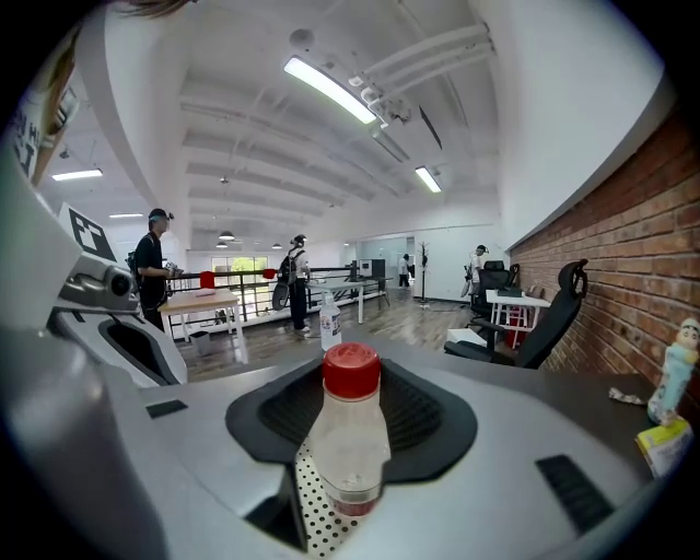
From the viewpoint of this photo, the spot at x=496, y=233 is 3.39 m away.
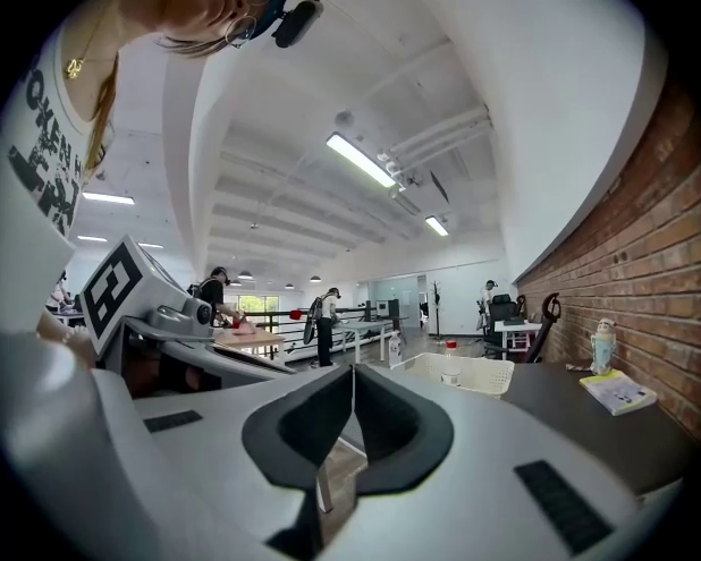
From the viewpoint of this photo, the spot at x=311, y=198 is 3.88 m away.
